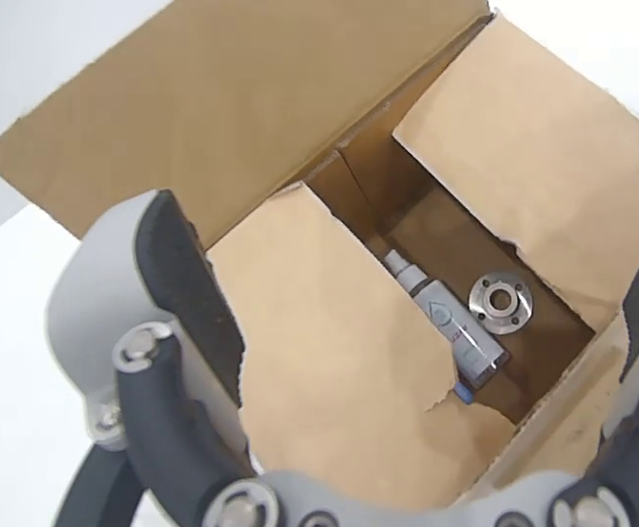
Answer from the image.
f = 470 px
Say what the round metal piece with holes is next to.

It is next to a bottle with a label.

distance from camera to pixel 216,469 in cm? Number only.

7.6

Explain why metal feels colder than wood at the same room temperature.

Metal conducts heat away from your skin faster than wood does.

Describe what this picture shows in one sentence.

A robotic gripper is positioned over an open cardboard box that holds a small spray-type bottle, a round metal flange and a partly hidden blue item.

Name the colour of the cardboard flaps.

Light brown

